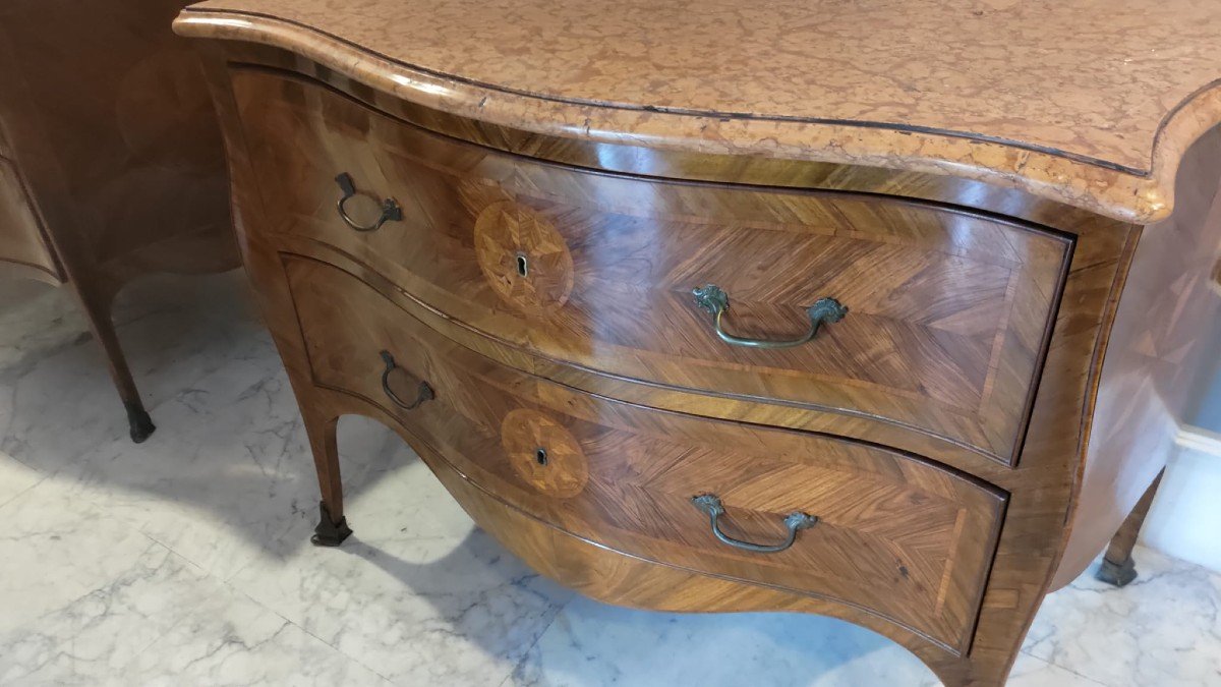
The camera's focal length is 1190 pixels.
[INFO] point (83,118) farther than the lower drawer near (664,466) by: 0.62 m
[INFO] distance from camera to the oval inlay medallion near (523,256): 1.31 m
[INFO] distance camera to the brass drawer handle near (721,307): 1.22 m
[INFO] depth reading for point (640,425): 1.37 m
